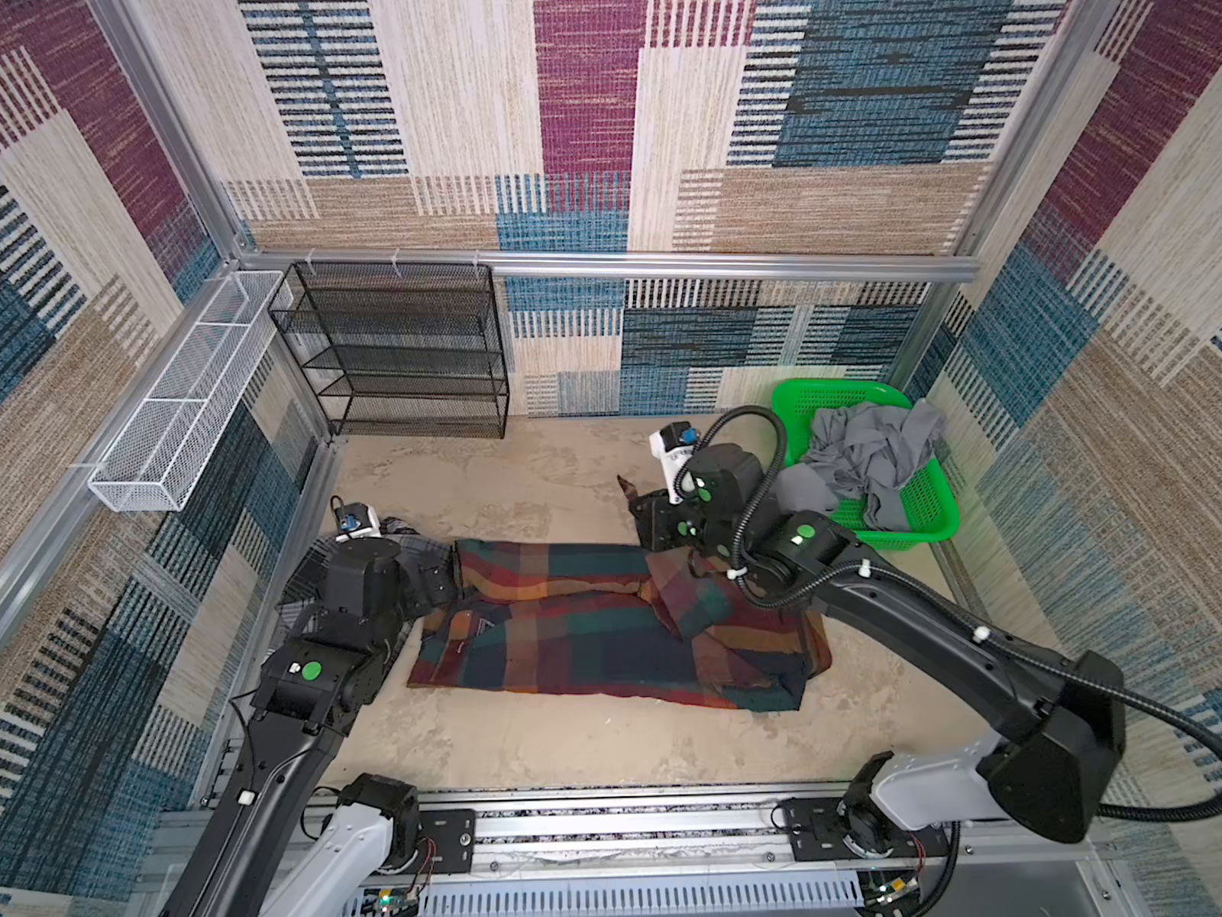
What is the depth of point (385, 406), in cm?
123.5
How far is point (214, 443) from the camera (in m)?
0.734
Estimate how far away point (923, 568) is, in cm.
101.9
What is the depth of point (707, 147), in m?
0.850
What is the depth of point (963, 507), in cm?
101.0
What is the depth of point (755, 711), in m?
0.847
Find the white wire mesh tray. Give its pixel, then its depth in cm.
(159, 459), 71.7 cm
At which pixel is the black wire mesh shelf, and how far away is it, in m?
(390, 349), 1.130 m
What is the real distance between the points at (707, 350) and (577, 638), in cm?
61.7
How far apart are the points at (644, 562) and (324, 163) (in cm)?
74.0
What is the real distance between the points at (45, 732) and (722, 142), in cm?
110.6
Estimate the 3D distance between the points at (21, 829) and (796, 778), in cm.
89.4
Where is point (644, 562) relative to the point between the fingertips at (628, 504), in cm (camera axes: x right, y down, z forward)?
1.9, 7.6, -0.9
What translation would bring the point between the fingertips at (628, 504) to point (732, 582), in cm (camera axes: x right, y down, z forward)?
8.3, 6.5, -21.0
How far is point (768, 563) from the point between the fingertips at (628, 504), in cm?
25.8
